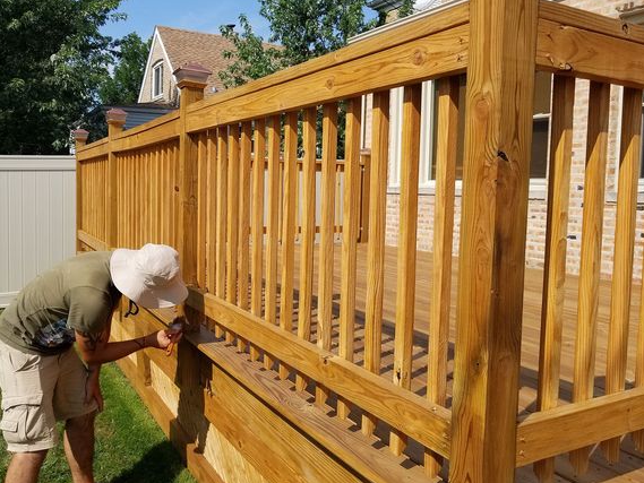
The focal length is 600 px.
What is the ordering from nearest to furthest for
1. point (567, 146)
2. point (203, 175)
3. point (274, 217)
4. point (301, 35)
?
point (567, 146) < point (274, 217) < point (203, 175) < point (301, 35)

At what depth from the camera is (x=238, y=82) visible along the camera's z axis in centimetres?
1532

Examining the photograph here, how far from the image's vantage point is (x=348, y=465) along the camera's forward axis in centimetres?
191

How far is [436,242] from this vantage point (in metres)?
1.58

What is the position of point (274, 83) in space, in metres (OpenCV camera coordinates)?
(-0.19, -0.63, 2.35)

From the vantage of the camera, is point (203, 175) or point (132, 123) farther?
point (132, 123)

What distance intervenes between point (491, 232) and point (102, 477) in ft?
10.2

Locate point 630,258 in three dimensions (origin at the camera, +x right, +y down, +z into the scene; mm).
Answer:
(887, 48, 1738)

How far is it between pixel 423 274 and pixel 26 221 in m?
5.37

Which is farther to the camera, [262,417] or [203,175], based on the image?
[203,175]

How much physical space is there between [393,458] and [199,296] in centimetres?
173

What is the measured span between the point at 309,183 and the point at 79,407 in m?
1.95

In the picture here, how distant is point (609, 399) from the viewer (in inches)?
66.8

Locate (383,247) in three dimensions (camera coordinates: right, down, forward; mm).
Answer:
(186, 17, 1822)

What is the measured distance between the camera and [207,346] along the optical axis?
3027mm

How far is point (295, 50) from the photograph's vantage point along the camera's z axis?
14.6 meters

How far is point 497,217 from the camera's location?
1355 millimetres

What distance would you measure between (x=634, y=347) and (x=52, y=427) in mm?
3003

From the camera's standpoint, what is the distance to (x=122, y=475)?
3571 mm

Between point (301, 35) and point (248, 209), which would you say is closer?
point (248, 209)

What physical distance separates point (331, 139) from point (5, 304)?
712 centimetres

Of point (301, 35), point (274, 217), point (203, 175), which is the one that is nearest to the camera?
point (274, 217)

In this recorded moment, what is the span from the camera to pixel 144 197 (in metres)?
4.48
